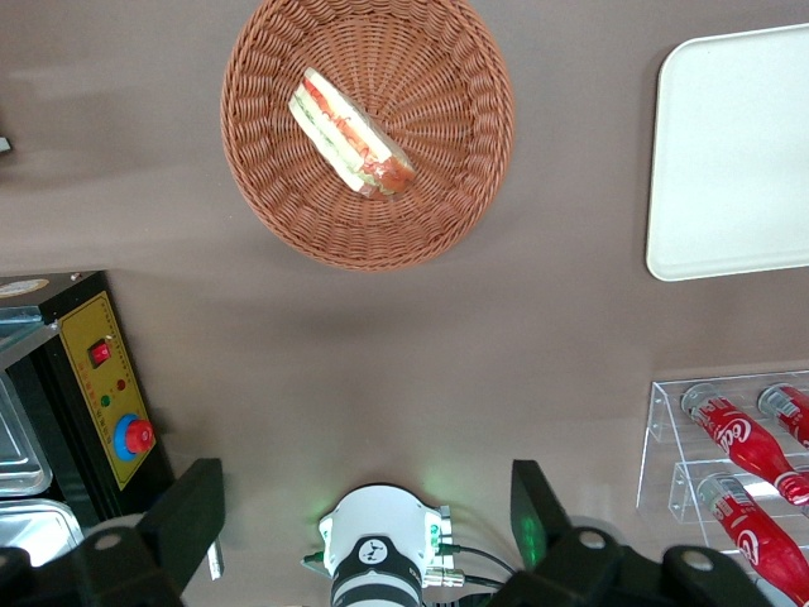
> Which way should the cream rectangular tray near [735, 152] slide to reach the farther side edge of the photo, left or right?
left
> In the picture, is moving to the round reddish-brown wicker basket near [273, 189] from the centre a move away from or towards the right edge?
away from
